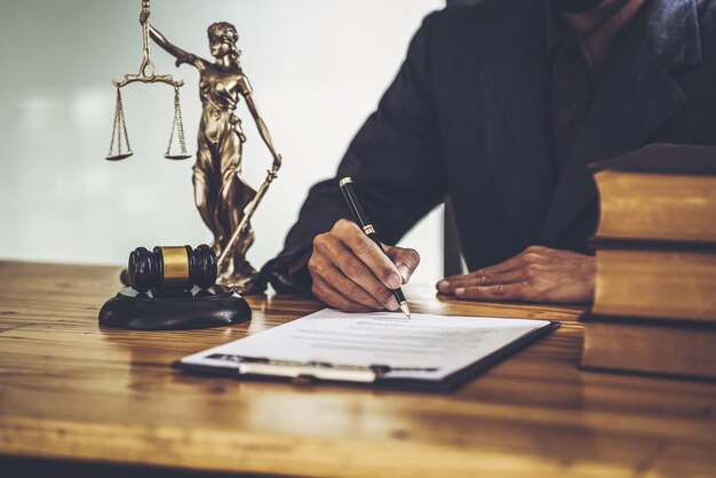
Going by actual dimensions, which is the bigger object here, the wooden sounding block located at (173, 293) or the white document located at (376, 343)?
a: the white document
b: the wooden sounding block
a
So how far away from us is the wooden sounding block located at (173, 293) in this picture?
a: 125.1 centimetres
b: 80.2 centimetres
a
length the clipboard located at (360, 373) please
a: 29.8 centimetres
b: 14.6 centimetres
a
